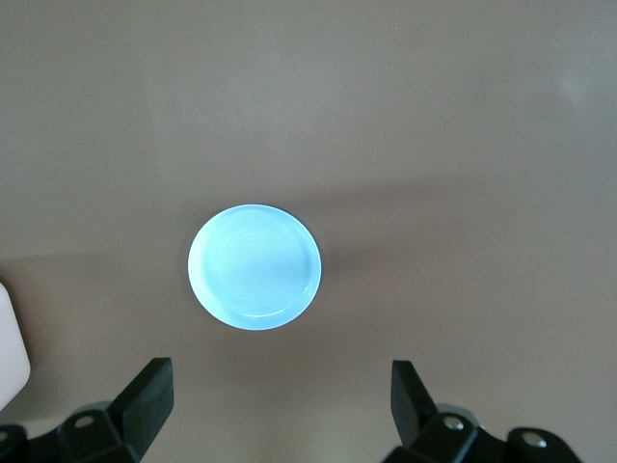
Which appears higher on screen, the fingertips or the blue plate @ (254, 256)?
the blue plate @ (254, 256)
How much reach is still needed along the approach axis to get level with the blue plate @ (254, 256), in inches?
14.6
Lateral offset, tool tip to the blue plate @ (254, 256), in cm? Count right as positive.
-6.7
